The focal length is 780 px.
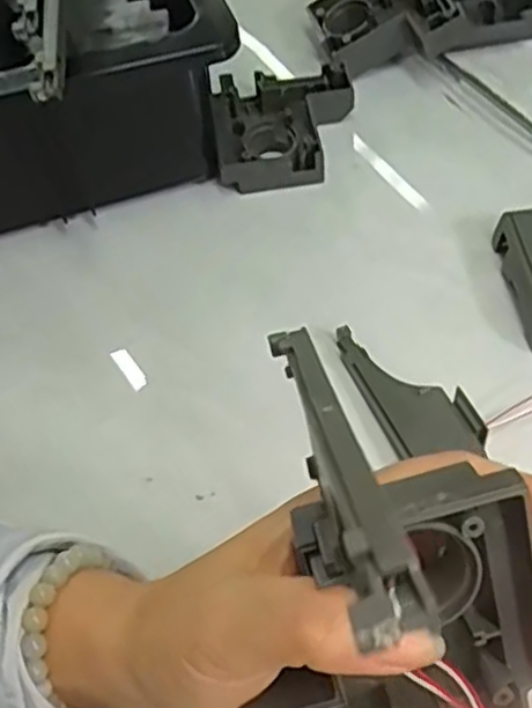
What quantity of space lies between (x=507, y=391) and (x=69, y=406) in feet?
0.685

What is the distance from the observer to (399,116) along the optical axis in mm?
479

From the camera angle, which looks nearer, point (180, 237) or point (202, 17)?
point (202, 17)

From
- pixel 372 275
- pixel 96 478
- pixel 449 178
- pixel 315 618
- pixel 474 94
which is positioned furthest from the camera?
pixel 474 94

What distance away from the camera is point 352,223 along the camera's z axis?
0.426 metres

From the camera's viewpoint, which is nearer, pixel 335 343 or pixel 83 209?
pixel 335 343

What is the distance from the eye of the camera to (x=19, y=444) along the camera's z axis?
1.226ft

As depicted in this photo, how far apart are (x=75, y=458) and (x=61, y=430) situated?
1.8 centimetres

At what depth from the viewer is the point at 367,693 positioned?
0.210 metres

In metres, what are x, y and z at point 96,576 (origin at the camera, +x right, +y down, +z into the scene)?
(-0.054, 0.071, 0.248)

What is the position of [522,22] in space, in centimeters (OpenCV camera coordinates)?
(16.1, -20.6, 50.1)

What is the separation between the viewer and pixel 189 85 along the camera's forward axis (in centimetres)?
39.4

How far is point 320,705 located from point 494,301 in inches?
9.88

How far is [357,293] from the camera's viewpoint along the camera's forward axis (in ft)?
1.301

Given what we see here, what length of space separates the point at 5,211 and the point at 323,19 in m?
0.230

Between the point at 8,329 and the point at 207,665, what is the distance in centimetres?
28.0

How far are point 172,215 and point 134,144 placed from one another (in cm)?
4.5

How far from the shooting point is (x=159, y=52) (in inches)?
14.82

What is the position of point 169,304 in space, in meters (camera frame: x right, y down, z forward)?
(-0.048, -0.024, 0.405)

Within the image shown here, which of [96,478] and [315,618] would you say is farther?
[96,478]

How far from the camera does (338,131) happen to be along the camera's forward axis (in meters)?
0.471

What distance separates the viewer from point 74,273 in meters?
0.433

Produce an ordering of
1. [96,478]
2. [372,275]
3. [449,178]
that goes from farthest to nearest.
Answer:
1. [449,178]
2. [372,275]
3. [96,478]
